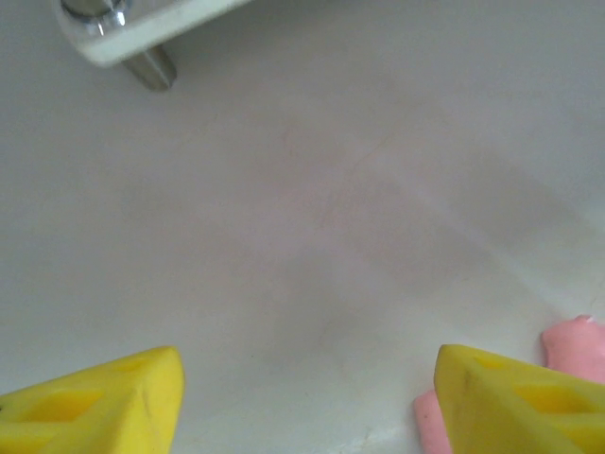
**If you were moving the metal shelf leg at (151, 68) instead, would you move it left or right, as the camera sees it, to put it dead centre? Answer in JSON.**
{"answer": "right"}

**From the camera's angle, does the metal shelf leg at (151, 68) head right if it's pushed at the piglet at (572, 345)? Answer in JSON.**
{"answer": "yes"}

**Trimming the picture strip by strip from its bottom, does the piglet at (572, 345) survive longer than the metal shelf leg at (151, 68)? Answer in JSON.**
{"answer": "no"}

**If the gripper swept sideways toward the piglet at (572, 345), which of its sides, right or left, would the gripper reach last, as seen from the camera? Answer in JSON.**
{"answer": "right"}

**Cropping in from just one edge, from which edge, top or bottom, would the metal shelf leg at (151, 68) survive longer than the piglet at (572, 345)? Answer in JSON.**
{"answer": "bottom"}

